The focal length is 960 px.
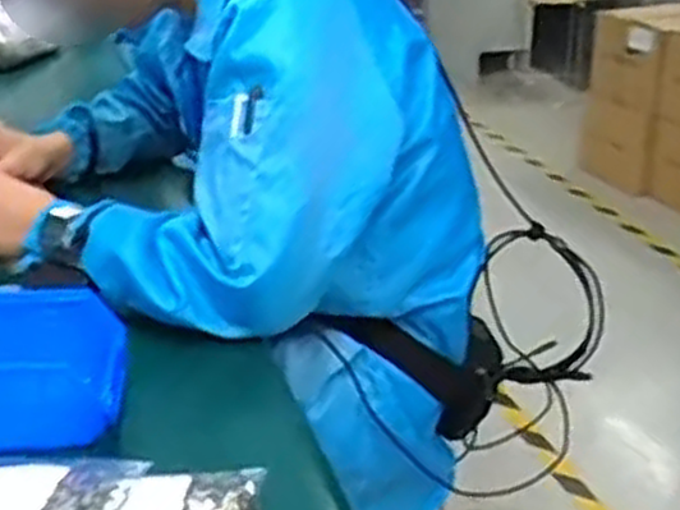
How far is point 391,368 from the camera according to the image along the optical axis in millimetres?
1004

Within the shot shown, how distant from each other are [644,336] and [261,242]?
1557 millimetres

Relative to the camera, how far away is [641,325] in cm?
216.7

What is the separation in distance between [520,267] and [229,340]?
82.7cm

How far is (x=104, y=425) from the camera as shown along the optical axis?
2.132 feet

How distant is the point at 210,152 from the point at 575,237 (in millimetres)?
2066

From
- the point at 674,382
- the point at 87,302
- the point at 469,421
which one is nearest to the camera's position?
the point at 87,302

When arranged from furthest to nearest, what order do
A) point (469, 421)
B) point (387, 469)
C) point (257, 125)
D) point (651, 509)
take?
point (651, 509) → point (469, 421) → point (387, 469) → point (257, 125)

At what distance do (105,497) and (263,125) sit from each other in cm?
32.6

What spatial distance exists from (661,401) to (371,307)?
1212mm

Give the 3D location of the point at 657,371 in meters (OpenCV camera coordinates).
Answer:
(0.676, 0.247, 2.013)

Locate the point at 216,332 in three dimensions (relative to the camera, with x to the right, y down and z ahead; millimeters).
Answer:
(-99, 62, 779)

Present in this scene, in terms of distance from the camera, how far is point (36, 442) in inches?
25.62

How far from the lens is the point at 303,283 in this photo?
2.652ft

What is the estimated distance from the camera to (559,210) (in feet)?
9.363

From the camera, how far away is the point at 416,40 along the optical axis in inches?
35.61

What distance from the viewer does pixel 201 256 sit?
784 mm

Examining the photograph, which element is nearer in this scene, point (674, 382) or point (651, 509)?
point (651, 509)

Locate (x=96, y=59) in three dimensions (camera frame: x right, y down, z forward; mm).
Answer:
(-443, -357, 1758)

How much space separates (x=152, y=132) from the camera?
120.3 cm

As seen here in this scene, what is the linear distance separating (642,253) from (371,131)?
1.980 meters

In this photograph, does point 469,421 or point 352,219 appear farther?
point 469,421

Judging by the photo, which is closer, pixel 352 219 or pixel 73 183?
pixel 352 219
